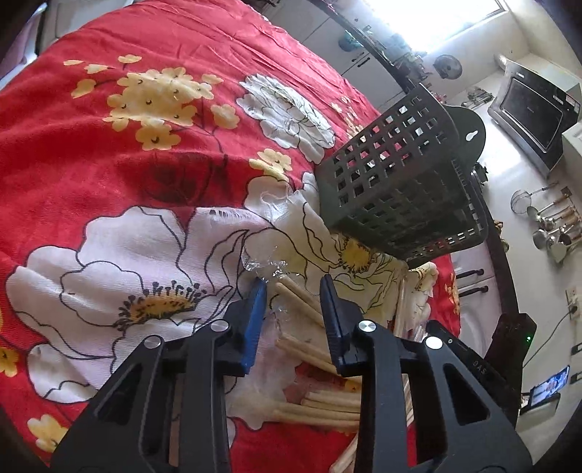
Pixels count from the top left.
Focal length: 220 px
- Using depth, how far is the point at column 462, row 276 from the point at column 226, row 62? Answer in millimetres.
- 739 mm
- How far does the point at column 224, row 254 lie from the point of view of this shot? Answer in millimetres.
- Roughly 104 mm from the viewpoint.
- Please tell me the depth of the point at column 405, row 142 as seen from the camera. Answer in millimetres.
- Maybe 127 mm.
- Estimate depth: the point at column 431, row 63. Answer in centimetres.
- It's 139.2 cm away.
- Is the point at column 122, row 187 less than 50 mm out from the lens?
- nope
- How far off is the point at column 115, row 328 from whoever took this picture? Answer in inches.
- Its depth is about 2.4 in.
